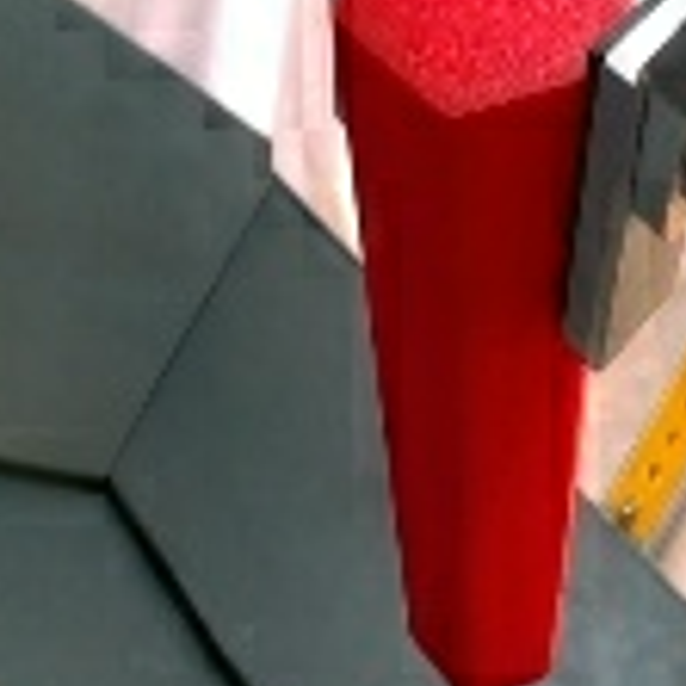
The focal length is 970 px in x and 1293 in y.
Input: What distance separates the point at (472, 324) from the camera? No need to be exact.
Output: I'd estimate 14 centimeters.
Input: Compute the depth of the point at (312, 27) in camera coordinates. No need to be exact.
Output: The camera is 83 centimeters from the point at (312, 27).
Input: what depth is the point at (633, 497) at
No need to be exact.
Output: 58 centimeters from the camera.
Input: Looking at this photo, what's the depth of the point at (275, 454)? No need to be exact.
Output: Maybe 56 centimeters.
